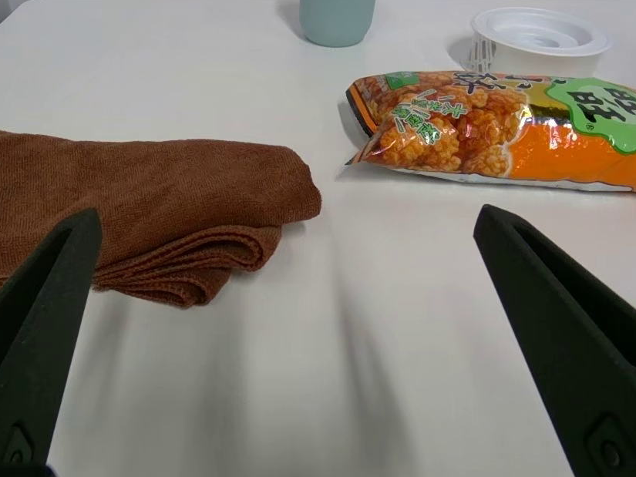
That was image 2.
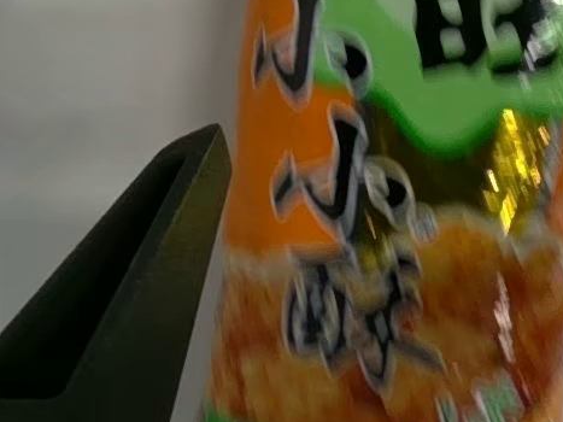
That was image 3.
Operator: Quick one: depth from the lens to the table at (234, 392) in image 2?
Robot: about 0.191 meters
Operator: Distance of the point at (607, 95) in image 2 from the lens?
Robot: about 0.313 meters
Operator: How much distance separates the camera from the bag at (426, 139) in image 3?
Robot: about 0.148 meters
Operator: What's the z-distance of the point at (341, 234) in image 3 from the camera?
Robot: about 0.158 meters
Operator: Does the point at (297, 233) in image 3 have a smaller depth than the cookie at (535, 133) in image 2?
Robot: yes
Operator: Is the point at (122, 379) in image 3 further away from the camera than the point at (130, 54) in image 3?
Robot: no
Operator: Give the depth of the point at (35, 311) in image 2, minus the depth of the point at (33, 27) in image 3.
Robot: -0.139 meters
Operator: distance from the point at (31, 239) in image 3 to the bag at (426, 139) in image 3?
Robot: about 0.130 meters
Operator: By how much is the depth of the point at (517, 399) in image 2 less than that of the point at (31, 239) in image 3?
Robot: 0.033 meters
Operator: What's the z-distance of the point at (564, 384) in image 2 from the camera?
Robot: about 0.095 meters
